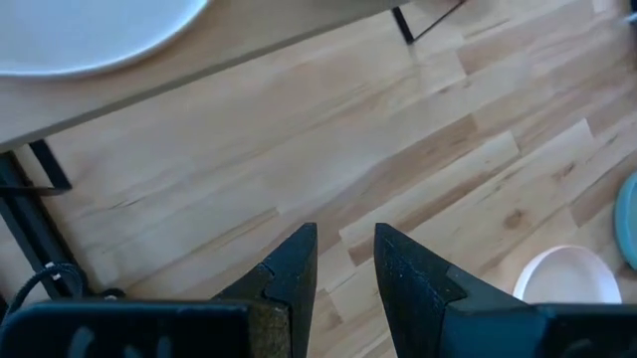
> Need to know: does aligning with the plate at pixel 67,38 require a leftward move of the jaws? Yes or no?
Yes.
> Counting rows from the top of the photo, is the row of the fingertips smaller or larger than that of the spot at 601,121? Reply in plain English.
The row number is larger for the fingertips.
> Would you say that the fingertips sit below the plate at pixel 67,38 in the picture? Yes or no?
Yes.
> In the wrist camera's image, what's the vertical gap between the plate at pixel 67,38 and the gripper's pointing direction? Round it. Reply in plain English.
On the wrist cam picture, the plate at pixel 67,38 is away from where the fingers aim, vertically, by 7 centimetres up.
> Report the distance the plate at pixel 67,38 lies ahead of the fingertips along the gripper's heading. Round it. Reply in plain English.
Along the tool axis, the plate at pixel 67,38 sits beyond the tool tip by 7 centimetres.
